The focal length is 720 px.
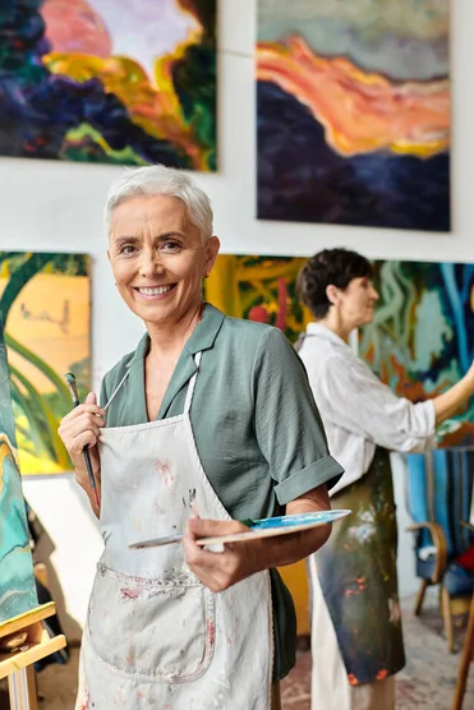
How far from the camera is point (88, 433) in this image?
1.23m

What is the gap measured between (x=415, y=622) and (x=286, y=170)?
2.24 m

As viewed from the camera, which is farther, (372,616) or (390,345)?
(390,345)

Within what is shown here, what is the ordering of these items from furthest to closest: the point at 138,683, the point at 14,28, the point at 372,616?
the point at 14,28
the point at 372,616
the point at 138,683

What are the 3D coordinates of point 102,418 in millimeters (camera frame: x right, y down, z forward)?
(-239, 112, 1285)

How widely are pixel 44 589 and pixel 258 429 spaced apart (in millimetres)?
2068

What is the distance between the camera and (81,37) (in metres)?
3.04

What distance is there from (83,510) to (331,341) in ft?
4.84

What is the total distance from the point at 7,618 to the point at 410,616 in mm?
2605

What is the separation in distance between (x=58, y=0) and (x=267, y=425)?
2.60 meters

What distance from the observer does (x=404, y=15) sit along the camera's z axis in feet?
11.5

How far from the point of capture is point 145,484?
3.99 feet

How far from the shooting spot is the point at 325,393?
226cm

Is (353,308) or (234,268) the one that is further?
(234,268)

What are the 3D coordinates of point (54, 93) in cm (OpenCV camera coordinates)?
(-76, -109, 302)

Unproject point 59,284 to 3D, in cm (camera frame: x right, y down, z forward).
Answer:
(-76, -30, 309)

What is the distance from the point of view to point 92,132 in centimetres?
308

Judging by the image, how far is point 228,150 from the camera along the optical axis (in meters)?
3.27

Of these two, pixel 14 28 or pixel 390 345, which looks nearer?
pixel 14 28

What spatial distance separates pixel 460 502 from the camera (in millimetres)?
3444

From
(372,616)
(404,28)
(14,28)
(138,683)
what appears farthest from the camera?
(404,28)

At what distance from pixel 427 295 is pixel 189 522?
2.90m

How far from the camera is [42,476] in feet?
10.2
